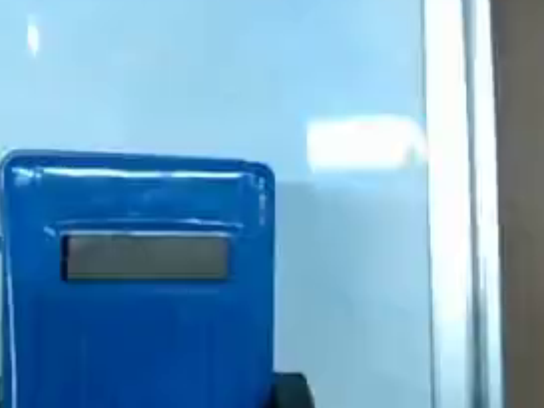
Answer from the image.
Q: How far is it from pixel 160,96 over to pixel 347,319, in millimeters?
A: 72 millimeters
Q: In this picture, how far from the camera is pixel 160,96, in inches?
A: 7.6 inches
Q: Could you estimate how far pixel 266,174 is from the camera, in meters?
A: 0.141 meters
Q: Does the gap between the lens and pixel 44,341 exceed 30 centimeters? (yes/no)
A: No
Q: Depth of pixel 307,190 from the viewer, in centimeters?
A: 19.5 centimeters
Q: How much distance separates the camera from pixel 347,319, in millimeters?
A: 194 millimeters
